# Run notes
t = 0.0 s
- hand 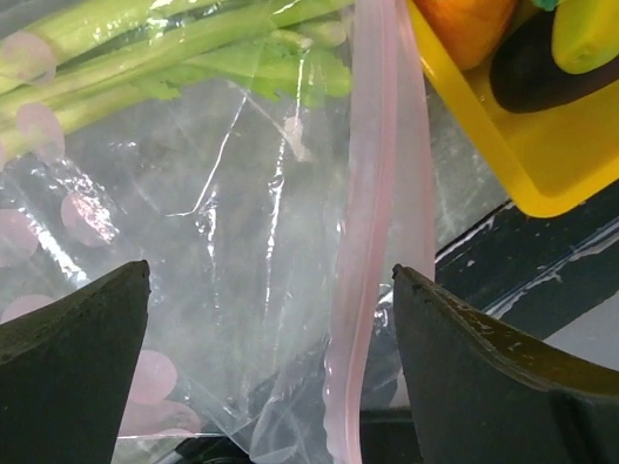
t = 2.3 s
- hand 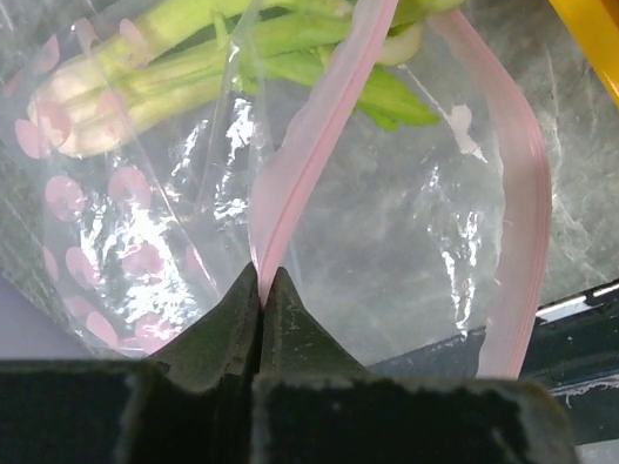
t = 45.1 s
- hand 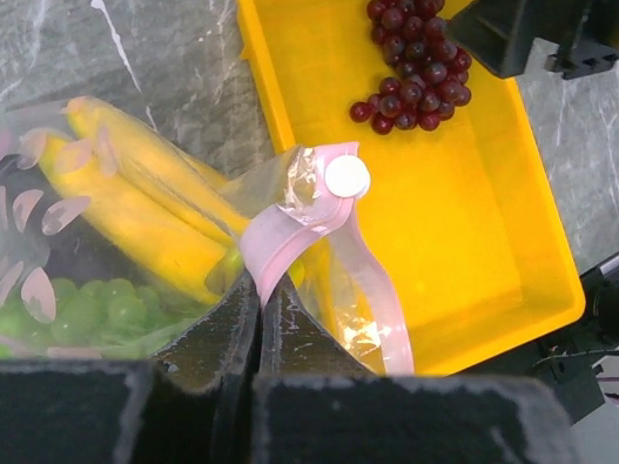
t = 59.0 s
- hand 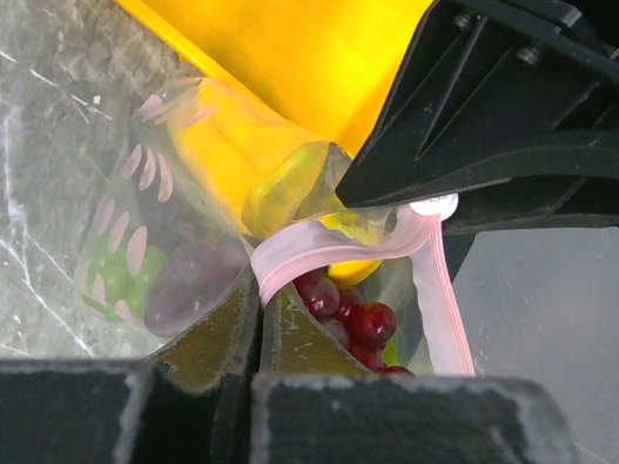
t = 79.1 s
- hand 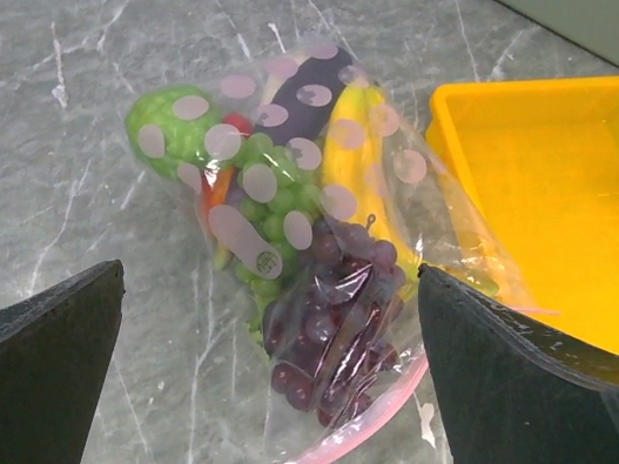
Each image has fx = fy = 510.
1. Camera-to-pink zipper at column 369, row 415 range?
Somewhere near 33.4cm.
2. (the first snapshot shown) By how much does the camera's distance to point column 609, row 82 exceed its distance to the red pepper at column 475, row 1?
3.3cm, approximately.
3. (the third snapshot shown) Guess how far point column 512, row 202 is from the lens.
About 51.2cm.
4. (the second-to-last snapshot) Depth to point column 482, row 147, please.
Point column 482, row 147 sits about 14.7cm away.
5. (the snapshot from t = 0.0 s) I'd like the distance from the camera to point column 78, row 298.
11.0cm.
